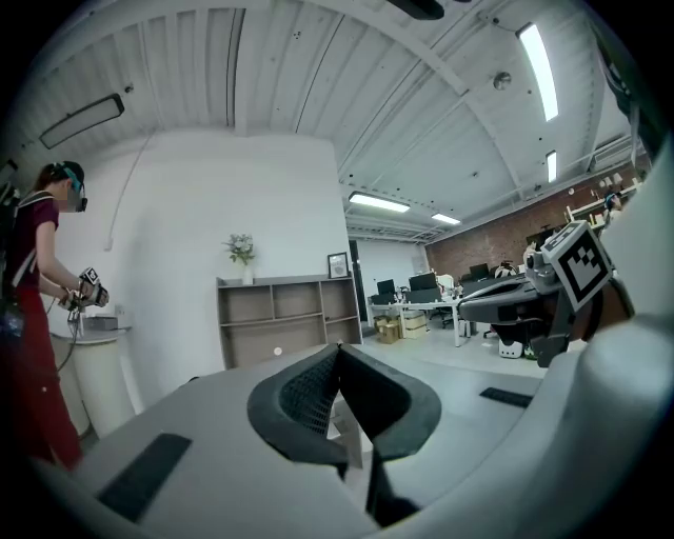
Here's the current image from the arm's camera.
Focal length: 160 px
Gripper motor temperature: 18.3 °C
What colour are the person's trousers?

The person's trousers are red.

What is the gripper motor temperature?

18.3 °C

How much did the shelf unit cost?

Can't tell from the photo.

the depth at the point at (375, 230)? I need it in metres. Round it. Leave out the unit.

4.5

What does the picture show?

A fisheye view past a dark gripper shows a white-walled room with a shelf unit, a person standing on the left, and office desks in the background.

